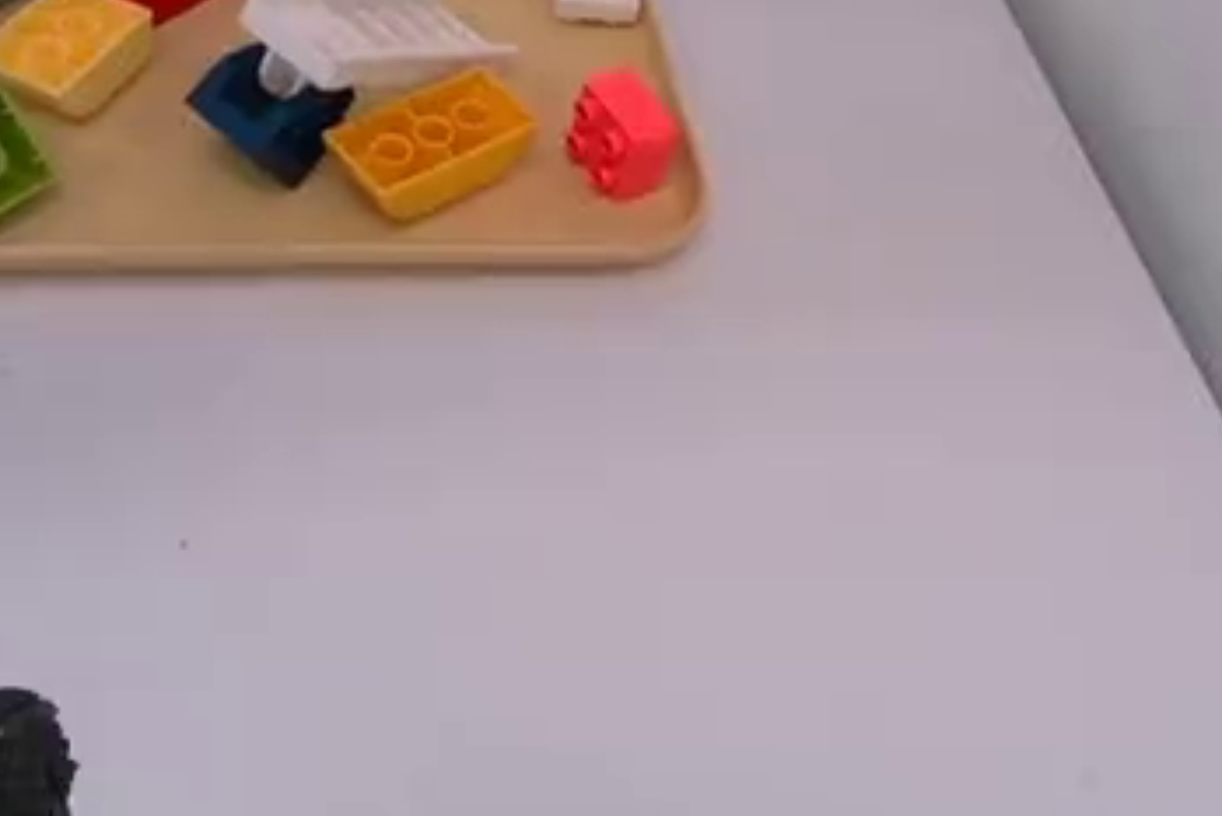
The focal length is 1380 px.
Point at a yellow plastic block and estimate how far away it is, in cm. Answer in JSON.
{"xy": [449, 138], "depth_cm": 44.8}
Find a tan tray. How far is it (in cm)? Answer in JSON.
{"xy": [152, 197], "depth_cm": 42.8}
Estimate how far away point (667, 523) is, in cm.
40.5
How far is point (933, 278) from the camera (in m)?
0.500
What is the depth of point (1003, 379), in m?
0.478
